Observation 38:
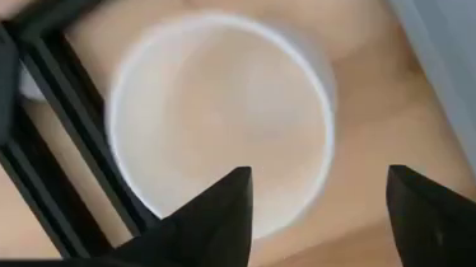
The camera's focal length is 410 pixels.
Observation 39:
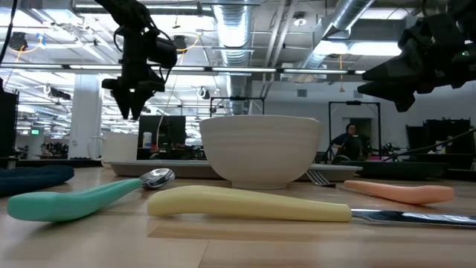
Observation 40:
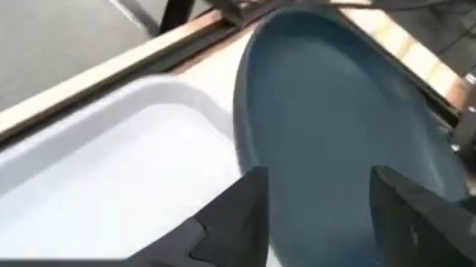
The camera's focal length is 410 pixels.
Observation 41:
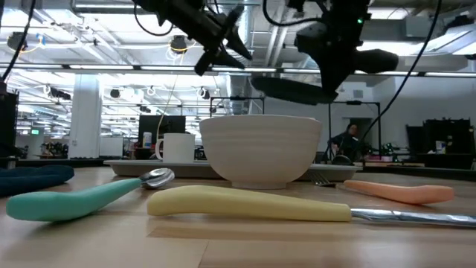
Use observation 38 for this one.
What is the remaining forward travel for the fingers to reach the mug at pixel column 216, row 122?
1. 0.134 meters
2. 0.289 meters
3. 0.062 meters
1
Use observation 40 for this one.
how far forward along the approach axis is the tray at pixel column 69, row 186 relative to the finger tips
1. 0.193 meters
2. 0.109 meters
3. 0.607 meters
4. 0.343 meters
1
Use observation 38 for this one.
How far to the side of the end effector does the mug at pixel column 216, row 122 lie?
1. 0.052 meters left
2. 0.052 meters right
1
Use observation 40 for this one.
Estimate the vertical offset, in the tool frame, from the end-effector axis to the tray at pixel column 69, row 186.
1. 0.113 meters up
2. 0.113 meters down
2
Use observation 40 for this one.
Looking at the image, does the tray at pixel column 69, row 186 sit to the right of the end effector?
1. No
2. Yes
1
